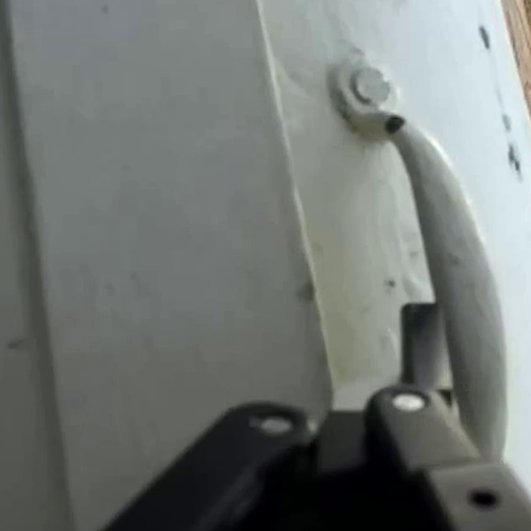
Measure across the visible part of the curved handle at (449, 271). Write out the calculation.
Real size ≈ 8.0 cm
Opposite edges: (371, 69), (506, 415)
Size in pixels = sqrt((506 - 371)^2 + (415 - 69)^2) = 371 px
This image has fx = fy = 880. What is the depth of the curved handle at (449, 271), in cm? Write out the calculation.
Depth = focal length * real size / size in pixels = 880 * 8.0 / 371 = 19.0 cm
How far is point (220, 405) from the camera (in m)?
0.159
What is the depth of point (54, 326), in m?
0.152
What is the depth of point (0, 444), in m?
0.147
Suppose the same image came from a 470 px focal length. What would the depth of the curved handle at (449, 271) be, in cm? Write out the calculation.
Depth = focal length * real size / size in pixels = 470 * 8.0 / 371 = 10.1 cm
